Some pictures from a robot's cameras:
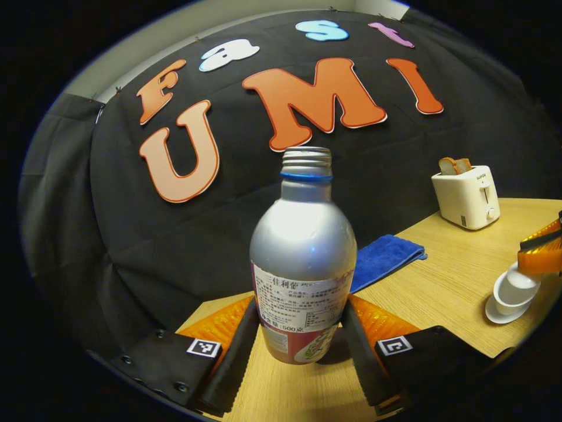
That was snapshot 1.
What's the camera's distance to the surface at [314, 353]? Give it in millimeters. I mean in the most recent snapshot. Roughly 106mm.
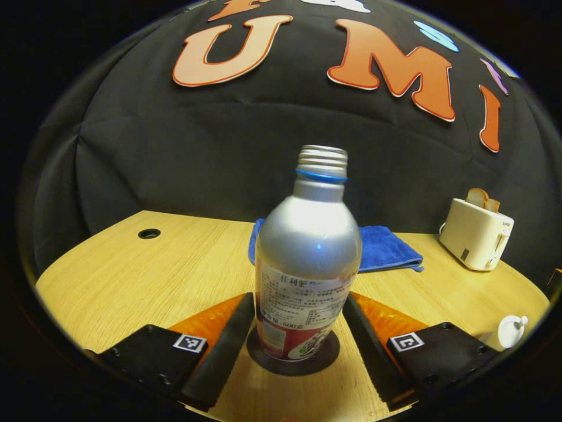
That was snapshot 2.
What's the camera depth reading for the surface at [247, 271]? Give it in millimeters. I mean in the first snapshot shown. Roughly 557mm.
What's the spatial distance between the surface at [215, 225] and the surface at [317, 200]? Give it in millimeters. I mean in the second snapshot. Roughly 386mm.
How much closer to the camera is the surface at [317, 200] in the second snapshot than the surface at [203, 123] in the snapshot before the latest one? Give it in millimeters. 386mm.
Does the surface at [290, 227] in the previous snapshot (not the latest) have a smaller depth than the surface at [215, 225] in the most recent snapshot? Yes.
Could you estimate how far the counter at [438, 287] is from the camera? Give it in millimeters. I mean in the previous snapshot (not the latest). Roughly 205mm.
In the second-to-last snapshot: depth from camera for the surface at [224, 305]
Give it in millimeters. Roughly 514mm.
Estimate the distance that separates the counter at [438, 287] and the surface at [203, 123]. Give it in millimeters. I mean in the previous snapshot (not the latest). Roughly 720mm.
